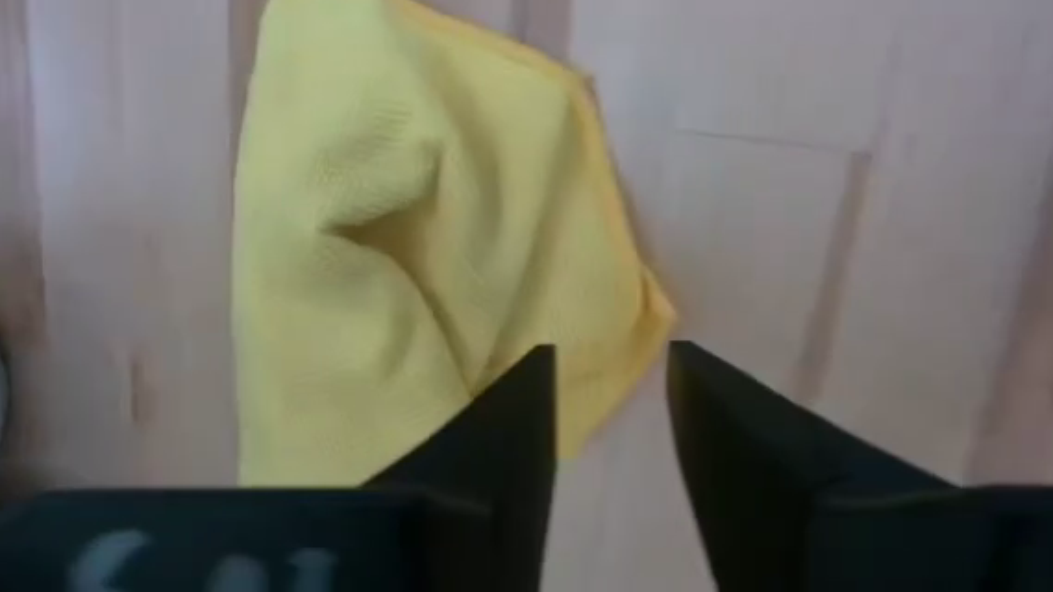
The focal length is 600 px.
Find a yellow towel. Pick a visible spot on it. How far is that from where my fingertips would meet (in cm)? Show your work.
Where the fingertips would meet: at (608, 371), depth ≈ 11.0 cm
Yellow towel: at (433, 243), depth ≈ 15.2 cm
Ahead = object depth - fingertip depth = 15.2 - 11.0 = 4.2 cm
Right of the fingertips ≈ -4.0 cm
Down from the fingertips ≈ -2.5 cm
Straight-line distance = sqrt(ahead^2 + right^2 + down^2) = sqrt(4.2^2 + (-4.0)^2 + (-2.5)^2) = 6.3 cm
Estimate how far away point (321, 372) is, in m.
0.160
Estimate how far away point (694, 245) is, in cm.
14.6
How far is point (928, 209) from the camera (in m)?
0.129
